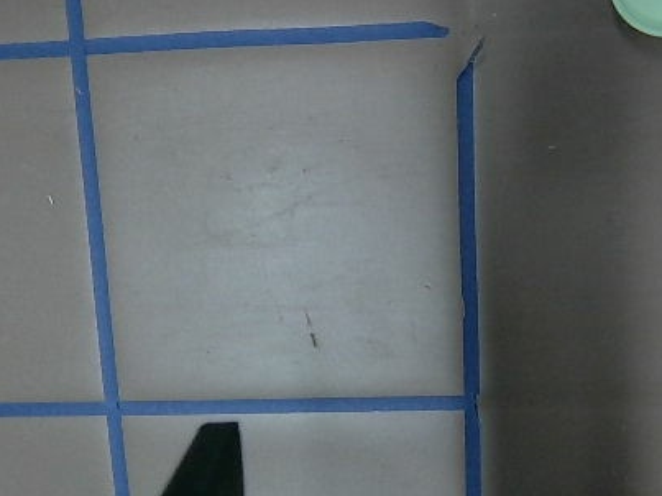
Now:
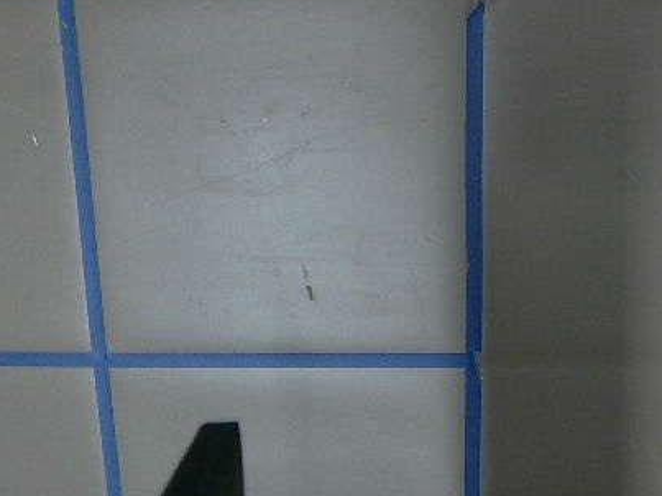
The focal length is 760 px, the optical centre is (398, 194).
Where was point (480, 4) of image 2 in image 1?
[469, 64]
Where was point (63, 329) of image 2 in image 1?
[76, 379]
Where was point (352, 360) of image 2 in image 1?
[355, 404]
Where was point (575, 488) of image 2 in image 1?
out of view
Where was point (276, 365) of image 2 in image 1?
[282, 410]
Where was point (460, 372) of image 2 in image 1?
[459, 414]
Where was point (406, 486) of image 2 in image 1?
out of view
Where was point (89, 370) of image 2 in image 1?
[102, 418]
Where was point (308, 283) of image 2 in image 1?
[311, 331]
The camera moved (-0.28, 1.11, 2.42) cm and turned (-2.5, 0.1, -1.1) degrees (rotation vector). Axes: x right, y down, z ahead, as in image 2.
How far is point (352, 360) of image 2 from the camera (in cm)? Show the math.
In image 1: (355, 404)
Lens distortion: small
With the camera's turn undone = (355, 404) rotated by (2.5, -0.1, 1.1) degrees = (350, 368)
Parallax in y = 368 − 360 = 8 px, too small to triangulate
Estimated depth ≈ 47.8 cm
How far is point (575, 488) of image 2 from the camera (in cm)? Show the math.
In image 1: out of view, so can't triangulate
Estimated depth ≈ 48.6 cm
